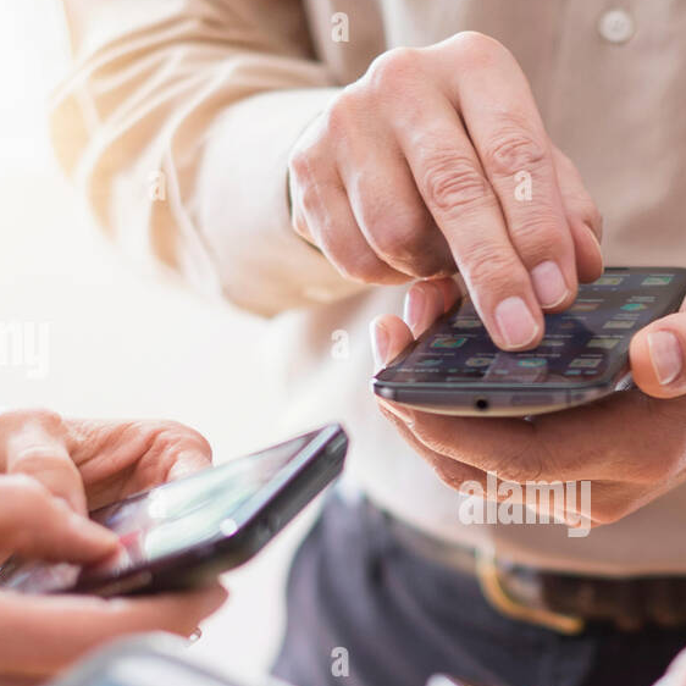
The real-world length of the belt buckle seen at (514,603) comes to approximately 0.052 meters.
